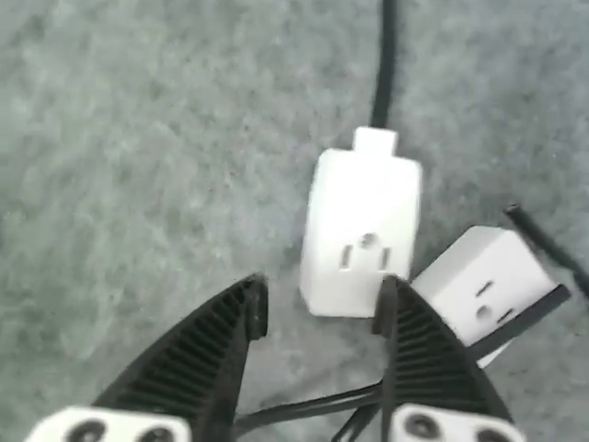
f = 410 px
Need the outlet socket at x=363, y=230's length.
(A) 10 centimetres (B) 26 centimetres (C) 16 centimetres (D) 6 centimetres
D
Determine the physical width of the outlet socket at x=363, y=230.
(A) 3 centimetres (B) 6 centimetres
A
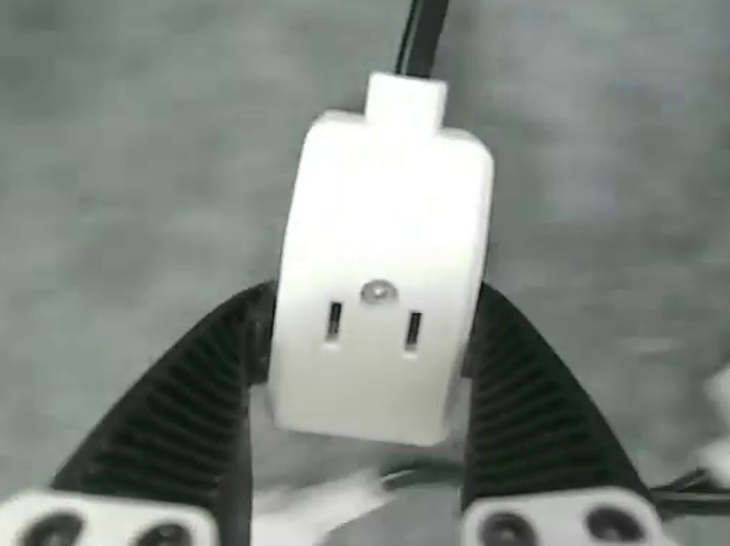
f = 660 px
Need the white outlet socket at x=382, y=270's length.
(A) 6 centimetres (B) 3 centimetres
A
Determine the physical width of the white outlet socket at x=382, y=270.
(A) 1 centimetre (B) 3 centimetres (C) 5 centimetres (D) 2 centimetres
B
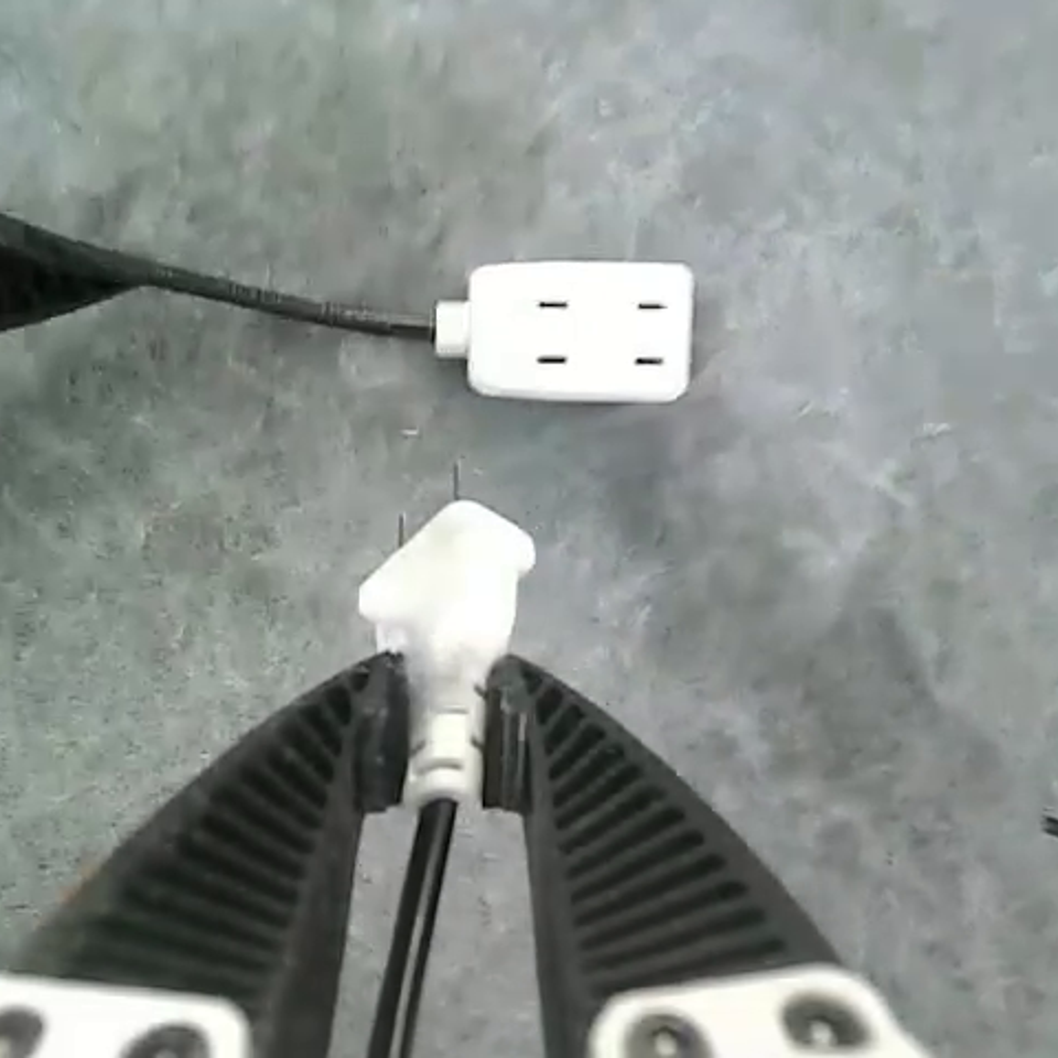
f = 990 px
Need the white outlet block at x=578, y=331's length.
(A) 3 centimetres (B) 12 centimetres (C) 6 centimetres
C
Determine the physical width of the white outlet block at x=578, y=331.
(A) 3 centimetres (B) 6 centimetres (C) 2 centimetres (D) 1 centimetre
A
